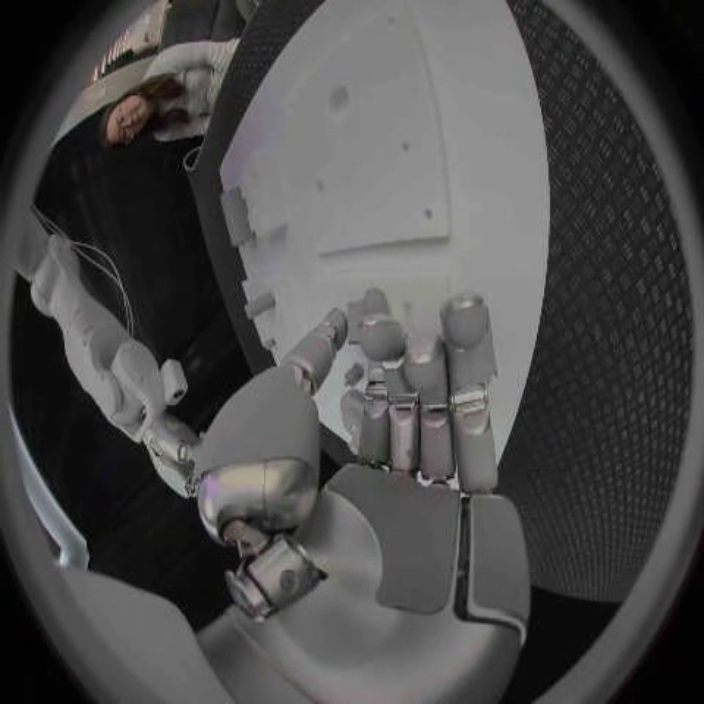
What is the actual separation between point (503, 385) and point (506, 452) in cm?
5.9

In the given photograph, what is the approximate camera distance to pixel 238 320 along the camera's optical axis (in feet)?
1.67

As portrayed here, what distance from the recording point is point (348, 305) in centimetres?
14.9

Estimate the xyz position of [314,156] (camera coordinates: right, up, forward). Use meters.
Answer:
(-0.029, 0.112, 0.117)

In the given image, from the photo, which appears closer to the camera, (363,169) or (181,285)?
(363,169)

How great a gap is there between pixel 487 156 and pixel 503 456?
0.545 feet

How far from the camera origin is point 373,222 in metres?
0.11

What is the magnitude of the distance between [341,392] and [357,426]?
46mm

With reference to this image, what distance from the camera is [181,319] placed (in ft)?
2.31

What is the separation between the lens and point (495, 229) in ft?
0.25

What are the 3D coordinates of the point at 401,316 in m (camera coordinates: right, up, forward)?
(0.030, 0.018, 0.129)

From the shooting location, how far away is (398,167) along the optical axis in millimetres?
87

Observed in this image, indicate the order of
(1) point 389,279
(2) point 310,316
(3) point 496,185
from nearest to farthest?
(3) point 496,185, (1) point 389,279, (2) point 310,316

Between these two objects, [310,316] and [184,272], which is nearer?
[310,316]

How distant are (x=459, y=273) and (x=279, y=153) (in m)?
0.17

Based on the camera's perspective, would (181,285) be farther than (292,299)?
Yes

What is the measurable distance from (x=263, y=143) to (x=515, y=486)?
1.153 feet

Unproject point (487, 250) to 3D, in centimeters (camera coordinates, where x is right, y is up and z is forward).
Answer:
(6.6, 4.0, 8.2)

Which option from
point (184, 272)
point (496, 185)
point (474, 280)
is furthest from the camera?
point (184, 272)

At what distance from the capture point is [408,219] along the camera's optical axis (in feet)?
0.32

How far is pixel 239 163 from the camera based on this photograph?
188mm

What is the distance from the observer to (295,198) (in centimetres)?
15.2

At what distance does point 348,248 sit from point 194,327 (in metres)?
1.00
